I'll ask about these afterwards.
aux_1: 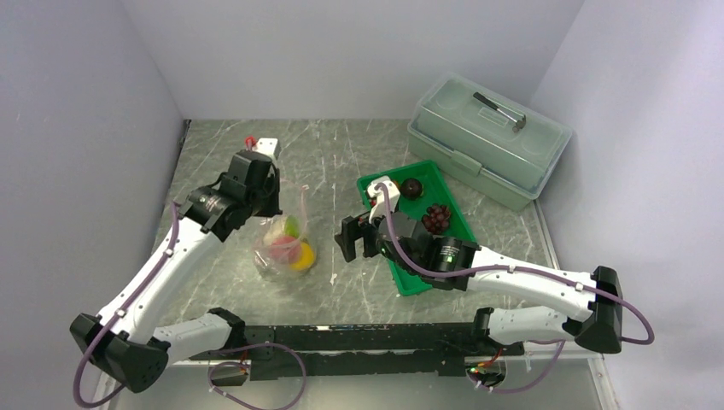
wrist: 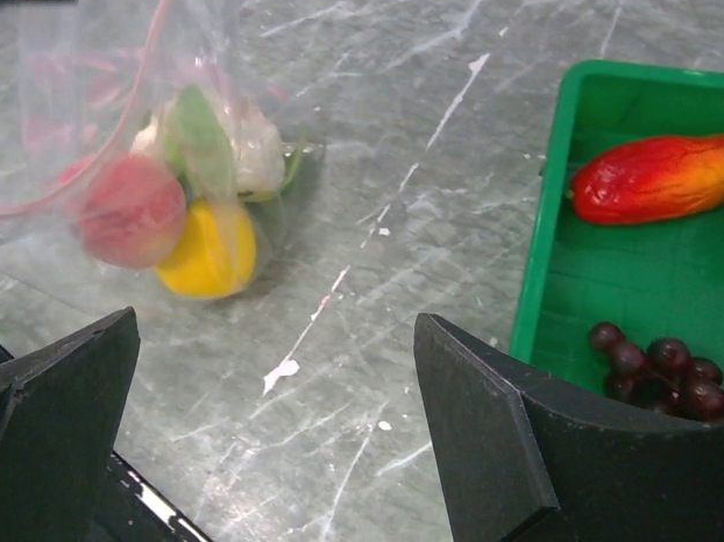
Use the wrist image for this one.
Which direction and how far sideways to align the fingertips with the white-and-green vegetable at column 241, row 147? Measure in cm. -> Left 3.2 cm.
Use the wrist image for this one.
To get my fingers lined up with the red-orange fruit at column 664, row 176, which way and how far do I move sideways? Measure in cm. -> Right 23.1 cm.
